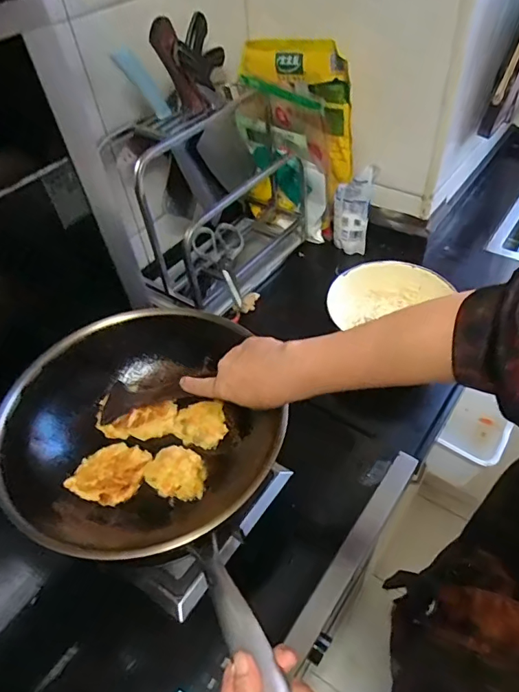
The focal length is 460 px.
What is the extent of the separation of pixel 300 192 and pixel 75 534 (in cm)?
71.4

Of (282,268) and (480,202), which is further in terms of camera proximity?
(480,202)

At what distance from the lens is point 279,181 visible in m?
0.93

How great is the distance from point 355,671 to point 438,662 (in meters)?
1.03

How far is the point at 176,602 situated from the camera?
1.678 ft

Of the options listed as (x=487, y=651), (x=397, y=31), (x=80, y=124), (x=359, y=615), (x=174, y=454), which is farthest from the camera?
(x=359, y=615)

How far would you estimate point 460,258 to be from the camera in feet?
2.92

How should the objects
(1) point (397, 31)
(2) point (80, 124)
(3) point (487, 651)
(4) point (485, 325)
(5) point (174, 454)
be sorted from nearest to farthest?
(3) point (487, 651)
(4) point (485, 325)
(5) point (174, 454)
(2) point (80, 124)
(1) point (397, 31)

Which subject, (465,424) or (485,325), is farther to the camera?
(465,424)

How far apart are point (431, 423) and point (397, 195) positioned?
43.7cm

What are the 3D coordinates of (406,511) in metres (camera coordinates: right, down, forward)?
(0.438, 0.494, 1.296)

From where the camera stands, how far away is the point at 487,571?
0.889ft

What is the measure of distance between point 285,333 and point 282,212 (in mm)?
245

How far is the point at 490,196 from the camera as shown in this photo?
123.5 centimetres

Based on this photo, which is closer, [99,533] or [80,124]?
[99,533]

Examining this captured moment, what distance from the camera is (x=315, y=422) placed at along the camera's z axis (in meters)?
0.68

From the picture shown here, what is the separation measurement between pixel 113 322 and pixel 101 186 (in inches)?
10.51

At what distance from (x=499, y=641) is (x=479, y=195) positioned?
1230 mm

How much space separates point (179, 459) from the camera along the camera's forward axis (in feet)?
1.83

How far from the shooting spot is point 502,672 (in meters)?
0.22

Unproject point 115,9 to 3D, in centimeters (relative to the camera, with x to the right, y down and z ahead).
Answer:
(-19.1, -44.8, 69.8)

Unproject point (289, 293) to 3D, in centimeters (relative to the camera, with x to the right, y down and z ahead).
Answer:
(6.7, -10.6, 99.2)

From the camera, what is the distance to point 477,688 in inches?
8.98
